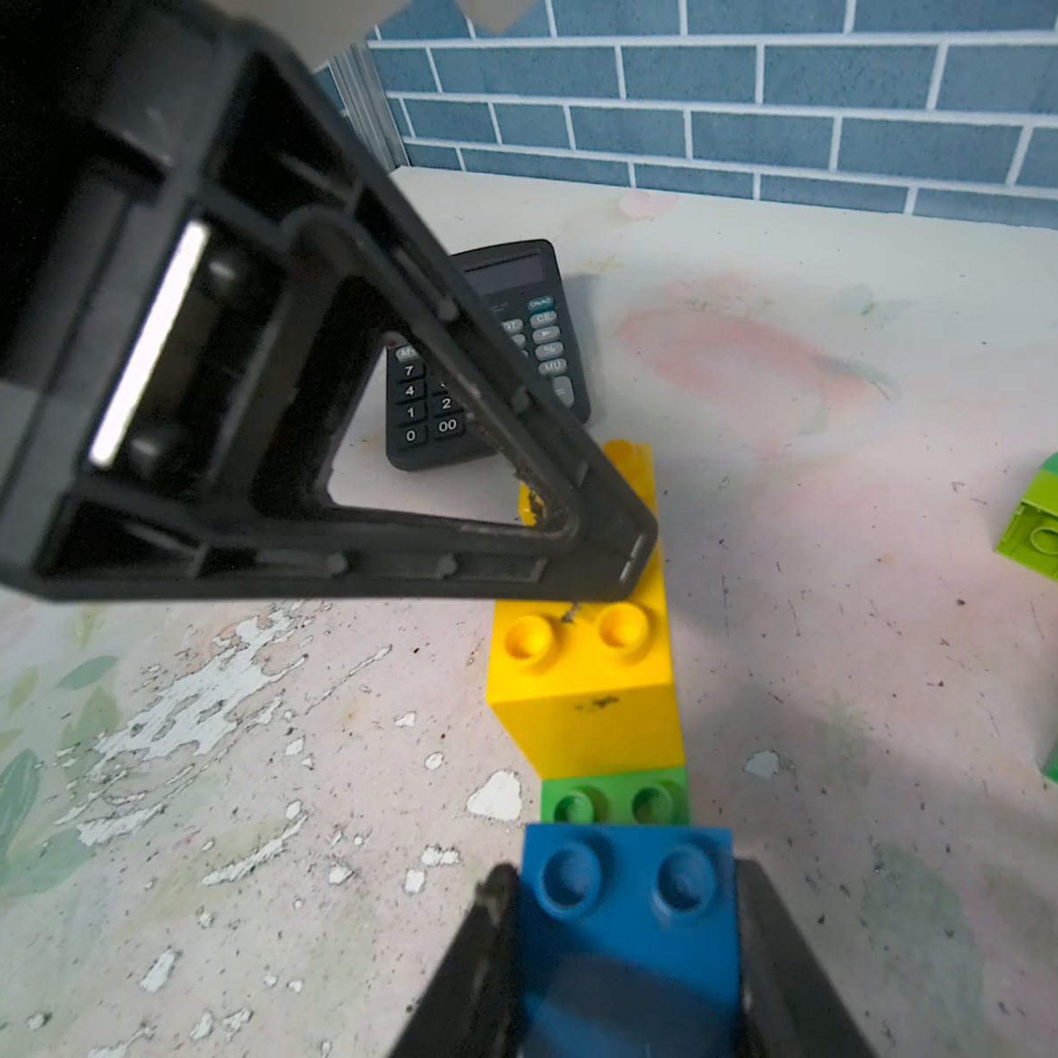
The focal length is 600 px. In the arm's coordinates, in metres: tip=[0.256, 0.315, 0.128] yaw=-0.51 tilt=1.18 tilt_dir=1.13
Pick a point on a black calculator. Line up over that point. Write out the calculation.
Black calculator: at (546, 332)
Where the gripper would land: (615, 888)
Error right in the picture ≈ -0.060 m
Error up in the picture ≈ 0.317 m
Picture right, in the arm's axes = (cos(yaw), sin(yaw)) = (cos(-0.51), sin(-0.51)) = (0.873, -0.488)
Picture up, in the arm's axes = (-sin(yaw), cos(yaw)) = (0.488, 0.873)
Move = error right · picture right + error up · picture up = -0.060 · (0.873, -0.488) + 0.317 · (0.488, 0.873) = (0.102, 0.306) m
Target = tip + move = (0.256, 0.315) + (0.102, 0.306) = (0.358, 0.621) m
Distance to move = √(0.102² + 0.306²) = 0.323 m
Lined up already (within 0.02 m)? 0.323 ≥ 0.02, so no
